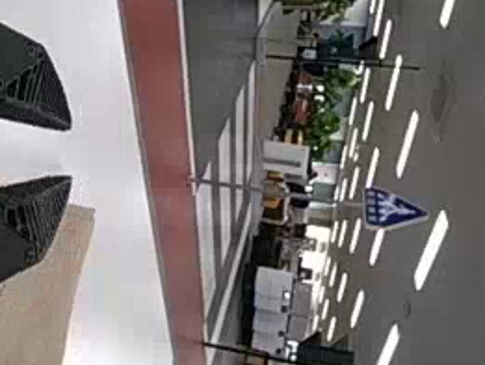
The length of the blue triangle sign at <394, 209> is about 0.41 metres.
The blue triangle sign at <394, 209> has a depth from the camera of 3.20 metres.
